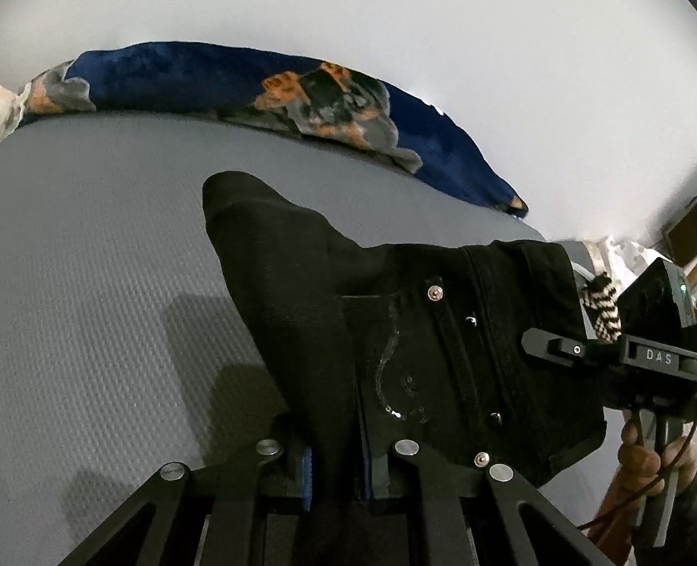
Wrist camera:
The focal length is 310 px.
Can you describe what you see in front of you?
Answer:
A black piece of clothing with metal snaps is held up over a grey, textured surface that looks like a mattress. Black gripper jaws are at the bottom, and a second hand-held gripper on the right is also holding the fabric. A dark blue floral cloth lies along the far edge, in front of a pale wall.
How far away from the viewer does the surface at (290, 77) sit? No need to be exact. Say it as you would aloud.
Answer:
Three hundred sixty-seven millimetres
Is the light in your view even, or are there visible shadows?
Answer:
The light is uneven, with soft shadows visible on the grey surface to the left.
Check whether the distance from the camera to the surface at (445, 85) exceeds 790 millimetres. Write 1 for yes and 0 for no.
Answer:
0
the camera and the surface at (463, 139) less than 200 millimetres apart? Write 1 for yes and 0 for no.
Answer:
0
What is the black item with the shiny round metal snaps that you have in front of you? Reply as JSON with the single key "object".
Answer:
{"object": "black garment"}
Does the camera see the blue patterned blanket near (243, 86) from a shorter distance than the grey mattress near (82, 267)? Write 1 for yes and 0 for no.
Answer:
0
